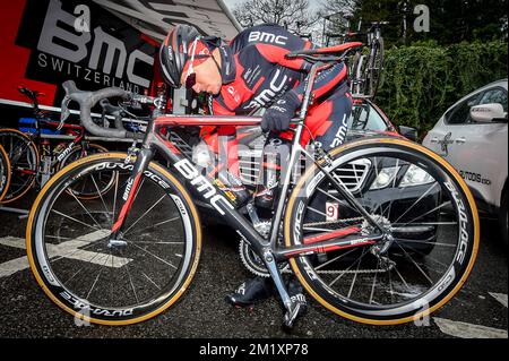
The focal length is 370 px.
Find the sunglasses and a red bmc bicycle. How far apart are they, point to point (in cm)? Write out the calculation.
Sunglasses: at (190, 69), depth ≈ 139.0 cm
Red bmc bicycle: at (325, 255), depth ≈ 136.1 cm
Gap across the image ≈ 85.5 cm
Depth gap = 139.0 - 136.1 = 2.9 cm
Total distance = √(gap across the image² + depth gap²) = √(85.5² + 2.9²) = 85.5 cm
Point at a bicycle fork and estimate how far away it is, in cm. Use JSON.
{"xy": [129, 195], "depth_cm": 134.6}
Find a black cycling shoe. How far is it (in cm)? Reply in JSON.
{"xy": [251, 292], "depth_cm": 150.0}
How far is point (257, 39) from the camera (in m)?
1.433
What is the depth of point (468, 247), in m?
1.110
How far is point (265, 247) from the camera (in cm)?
128.6
